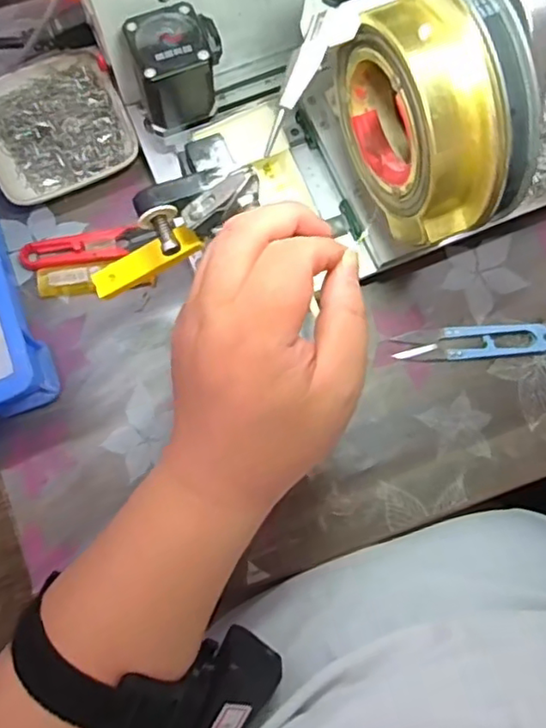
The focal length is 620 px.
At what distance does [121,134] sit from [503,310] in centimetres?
28.9

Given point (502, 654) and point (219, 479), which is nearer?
point (219, 479)

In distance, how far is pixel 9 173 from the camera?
41.8 centimetres

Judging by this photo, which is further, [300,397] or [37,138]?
[37,138]

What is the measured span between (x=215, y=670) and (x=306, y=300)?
190mm

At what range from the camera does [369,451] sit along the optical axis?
40.9cm

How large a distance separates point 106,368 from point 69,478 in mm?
74

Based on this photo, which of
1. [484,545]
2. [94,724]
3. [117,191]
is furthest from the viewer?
[117,191]

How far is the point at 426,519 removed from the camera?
40.3 cm

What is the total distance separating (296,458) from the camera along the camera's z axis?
0.258 meters

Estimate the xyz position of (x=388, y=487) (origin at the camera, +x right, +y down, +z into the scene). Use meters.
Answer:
(0.074, 0.078, 0.404)

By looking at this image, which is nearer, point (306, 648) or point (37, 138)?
point (306, 648)

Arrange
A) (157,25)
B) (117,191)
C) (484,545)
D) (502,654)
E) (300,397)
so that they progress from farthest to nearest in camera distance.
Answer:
(117,191) → (484,545) → (157,25) → (502,654) → (300,397)

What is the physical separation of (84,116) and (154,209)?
0.567 ft

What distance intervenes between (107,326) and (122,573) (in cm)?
19.3

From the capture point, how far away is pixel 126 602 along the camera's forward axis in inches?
10.40

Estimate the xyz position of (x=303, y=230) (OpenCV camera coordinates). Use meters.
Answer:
(0.012, -0.054, 0.247)

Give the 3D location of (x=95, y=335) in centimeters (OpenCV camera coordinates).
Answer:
(-11.9, -2.0, 41.2)

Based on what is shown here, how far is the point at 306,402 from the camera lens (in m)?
0.240

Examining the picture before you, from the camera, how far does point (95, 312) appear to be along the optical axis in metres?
0.415

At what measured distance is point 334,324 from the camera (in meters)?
0.251

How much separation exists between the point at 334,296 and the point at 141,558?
0.448 feet

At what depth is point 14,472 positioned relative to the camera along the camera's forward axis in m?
0.396
